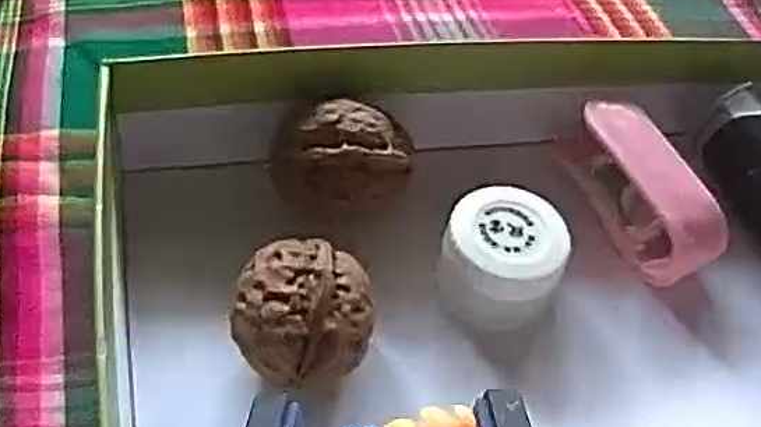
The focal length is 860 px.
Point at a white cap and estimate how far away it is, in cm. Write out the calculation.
Location: (504, 254)
Opposite edges: (486, 329), (520, 191)
Span in pixels = sqrt((520 - 486)^2 + (329 - 191)^2) = 142 px
Real span ≈ 3.1 cm
Distance from the camera = focal length * real span / span in pixels = 860 * 3.1 / 142 = 18.8 cm
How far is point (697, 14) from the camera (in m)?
0.294
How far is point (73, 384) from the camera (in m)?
0.168
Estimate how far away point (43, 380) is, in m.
0.167
